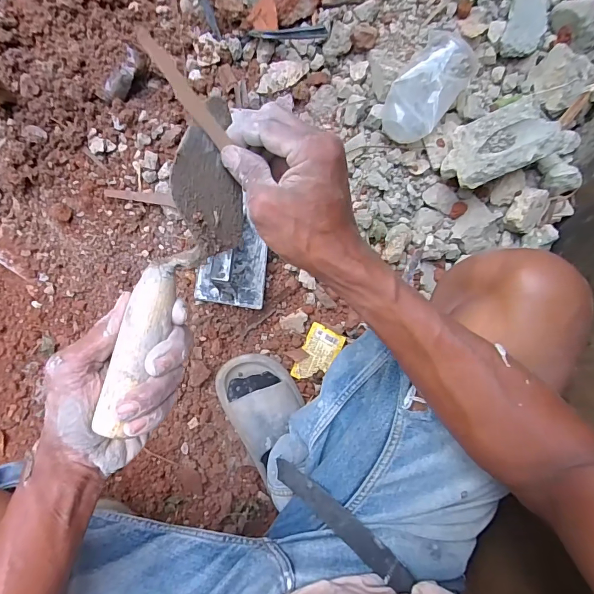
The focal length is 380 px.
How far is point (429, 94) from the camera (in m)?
0.562
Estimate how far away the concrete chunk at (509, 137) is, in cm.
56.0
